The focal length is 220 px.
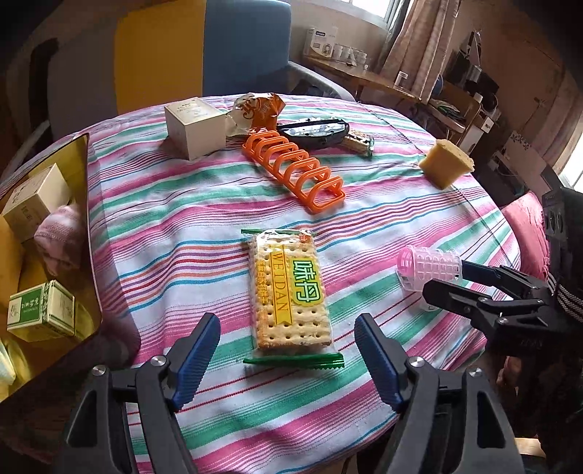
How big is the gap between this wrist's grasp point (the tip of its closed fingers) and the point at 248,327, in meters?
0.03

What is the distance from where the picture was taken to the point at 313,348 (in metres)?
0.13

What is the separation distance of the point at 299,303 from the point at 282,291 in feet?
0.04

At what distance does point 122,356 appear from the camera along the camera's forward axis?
0.331ft

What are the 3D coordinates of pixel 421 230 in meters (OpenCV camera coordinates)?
(0.159, -0.029, 0.230)

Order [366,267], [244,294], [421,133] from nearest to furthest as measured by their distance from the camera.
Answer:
[244,294] → [366,267] → [421,133]

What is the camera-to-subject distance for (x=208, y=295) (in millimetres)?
148

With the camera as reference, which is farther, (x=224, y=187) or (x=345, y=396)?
(x=224, y=187)

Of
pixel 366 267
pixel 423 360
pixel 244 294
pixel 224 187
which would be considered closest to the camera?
pixel 423 360

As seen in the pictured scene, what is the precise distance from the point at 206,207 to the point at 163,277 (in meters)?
0.07

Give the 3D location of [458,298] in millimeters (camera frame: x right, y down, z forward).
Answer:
(113, 29, 114)

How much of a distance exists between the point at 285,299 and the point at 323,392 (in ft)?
0.22

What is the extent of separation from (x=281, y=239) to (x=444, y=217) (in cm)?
25.2

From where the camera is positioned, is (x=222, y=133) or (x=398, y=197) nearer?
(x=222, y=133)

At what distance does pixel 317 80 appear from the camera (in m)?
0.61

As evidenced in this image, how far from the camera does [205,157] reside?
0.780 ft

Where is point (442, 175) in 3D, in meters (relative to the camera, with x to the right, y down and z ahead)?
(0.265, -0.135, 0.296)

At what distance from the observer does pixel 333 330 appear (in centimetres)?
15.0

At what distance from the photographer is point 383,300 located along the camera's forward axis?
0.556ft

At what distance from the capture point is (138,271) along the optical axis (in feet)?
0.49

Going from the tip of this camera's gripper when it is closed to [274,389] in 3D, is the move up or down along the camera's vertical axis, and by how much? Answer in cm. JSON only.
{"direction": "down", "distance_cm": 4.9}

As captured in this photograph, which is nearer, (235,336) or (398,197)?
(235,336)

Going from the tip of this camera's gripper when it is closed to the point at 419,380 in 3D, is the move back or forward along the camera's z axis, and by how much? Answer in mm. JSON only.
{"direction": "back", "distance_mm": 71}

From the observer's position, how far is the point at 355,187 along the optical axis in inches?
9.89

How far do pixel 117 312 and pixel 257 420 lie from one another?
106 mm

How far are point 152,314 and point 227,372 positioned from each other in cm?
6.7

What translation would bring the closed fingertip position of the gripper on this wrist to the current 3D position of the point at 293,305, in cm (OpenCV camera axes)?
(0.5, -0.3, 0.8)
